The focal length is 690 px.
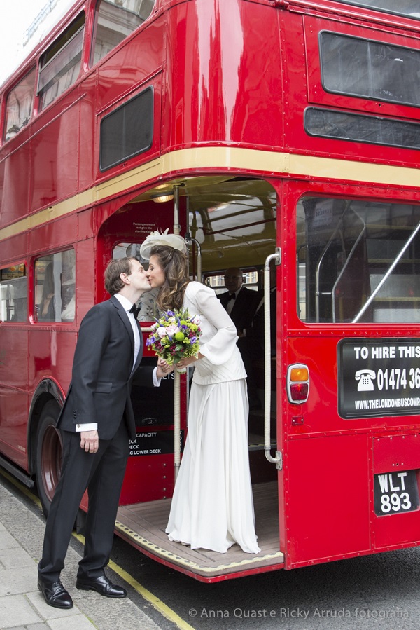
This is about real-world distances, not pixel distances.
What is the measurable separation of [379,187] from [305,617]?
2585 mm

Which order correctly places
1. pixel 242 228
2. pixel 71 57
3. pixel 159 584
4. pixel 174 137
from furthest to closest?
pixel 242 228 > pixel 71 57 > pixel 159 584 > pixel 174 137

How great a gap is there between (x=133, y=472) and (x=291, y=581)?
4.34 ft

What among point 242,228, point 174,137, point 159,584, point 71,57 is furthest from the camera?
point 242,228

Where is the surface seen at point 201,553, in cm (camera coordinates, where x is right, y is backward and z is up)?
(-5, -403, -139)

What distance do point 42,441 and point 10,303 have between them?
6.01ft

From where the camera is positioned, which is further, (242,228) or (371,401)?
(242,228)

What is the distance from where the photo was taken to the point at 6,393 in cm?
701

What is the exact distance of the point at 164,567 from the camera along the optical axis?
496cm

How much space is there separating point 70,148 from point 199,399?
7.66 ft

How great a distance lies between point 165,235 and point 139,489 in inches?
73.7

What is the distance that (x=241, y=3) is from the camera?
3836mm

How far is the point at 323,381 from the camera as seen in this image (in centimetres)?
395

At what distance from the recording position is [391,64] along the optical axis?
4230 mm

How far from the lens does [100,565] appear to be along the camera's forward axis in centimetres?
422

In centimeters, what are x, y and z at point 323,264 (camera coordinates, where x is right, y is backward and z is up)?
(66, -404, 29)

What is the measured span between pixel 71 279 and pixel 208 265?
8.41ft

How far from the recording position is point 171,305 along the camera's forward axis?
4.34 metres

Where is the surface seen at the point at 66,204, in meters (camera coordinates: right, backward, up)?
(-1.14, -5.47, 0.87)

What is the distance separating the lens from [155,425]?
505 cm

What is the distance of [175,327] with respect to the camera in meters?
3.91

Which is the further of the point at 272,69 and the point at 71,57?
the point at 71,57

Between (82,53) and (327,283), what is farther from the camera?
(82,53)
